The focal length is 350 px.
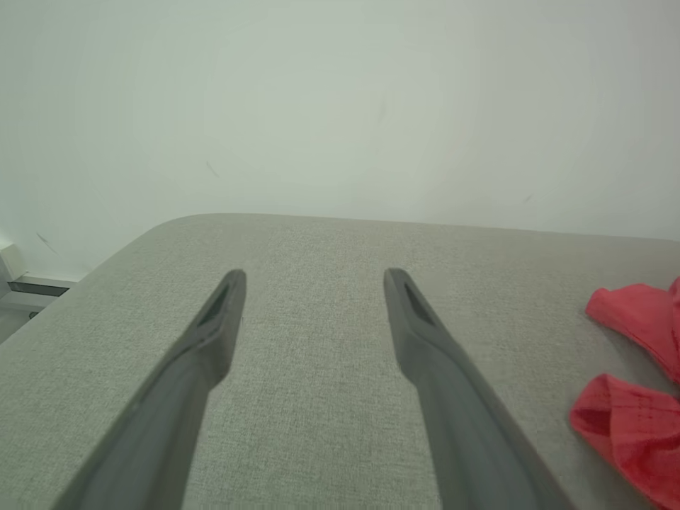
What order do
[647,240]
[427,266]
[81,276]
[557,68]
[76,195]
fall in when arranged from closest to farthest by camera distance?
[427,266], [647,240], [557,68], [76,195], [81,276]

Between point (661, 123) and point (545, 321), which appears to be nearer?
point (545, 321)

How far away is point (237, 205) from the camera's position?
2.254 ft

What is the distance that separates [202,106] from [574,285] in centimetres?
61.9

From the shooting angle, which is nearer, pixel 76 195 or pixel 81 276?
pixel 76 195

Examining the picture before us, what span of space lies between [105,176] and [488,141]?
0.743m

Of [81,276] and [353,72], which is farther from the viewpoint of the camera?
[81,276]

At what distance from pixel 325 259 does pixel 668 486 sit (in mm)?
301

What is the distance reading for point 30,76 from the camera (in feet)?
1.986

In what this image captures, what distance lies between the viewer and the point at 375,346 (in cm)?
26.7

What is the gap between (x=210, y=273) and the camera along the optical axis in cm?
35.8

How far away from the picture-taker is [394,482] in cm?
18.8

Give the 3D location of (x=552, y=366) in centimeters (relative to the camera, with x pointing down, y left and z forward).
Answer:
(8.2, -15.4, 25.7)

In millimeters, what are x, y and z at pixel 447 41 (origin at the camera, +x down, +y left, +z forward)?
(-324, -162, 543)

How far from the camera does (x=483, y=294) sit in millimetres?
329

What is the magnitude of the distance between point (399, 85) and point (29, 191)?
82.2cm

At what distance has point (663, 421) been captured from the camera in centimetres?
19.4

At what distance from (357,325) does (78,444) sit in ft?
0.689

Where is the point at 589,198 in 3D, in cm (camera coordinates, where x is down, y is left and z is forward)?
(-9.7, -43.2, 62.8)

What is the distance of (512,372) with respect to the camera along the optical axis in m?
0.252

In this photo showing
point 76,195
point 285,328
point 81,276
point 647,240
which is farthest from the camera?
point 81,276

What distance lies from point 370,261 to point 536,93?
0.419 m

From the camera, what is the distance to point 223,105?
60.6 cm
